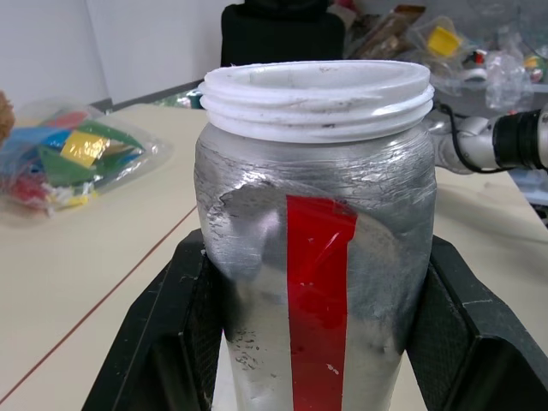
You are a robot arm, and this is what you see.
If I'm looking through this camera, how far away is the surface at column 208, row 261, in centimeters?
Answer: 7.4 cm
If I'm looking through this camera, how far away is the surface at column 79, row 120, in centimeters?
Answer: 40.9 cm
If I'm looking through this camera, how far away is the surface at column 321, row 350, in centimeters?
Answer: 6.9 cm
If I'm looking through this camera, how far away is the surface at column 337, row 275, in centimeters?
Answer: 6.1 cm
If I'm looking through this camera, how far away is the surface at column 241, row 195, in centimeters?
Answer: 6.1 cm
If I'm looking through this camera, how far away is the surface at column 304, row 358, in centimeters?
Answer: 7.1 cm
